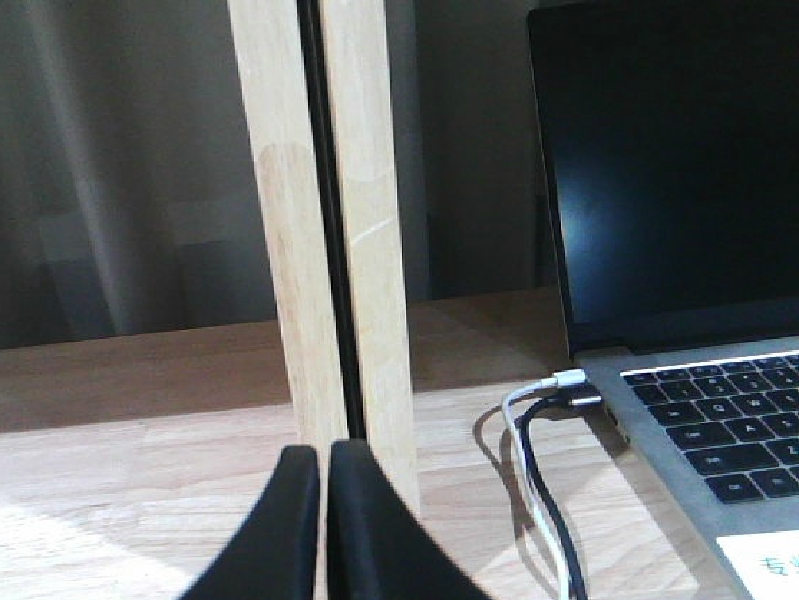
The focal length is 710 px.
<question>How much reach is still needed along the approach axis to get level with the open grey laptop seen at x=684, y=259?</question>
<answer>31.6 centimetres.</answer>
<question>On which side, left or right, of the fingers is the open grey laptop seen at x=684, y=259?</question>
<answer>Right.</answer>
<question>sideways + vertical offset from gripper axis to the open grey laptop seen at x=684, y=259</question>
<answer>Right: 22.6 centimetres, down: 5.8 centimetres.</answer>
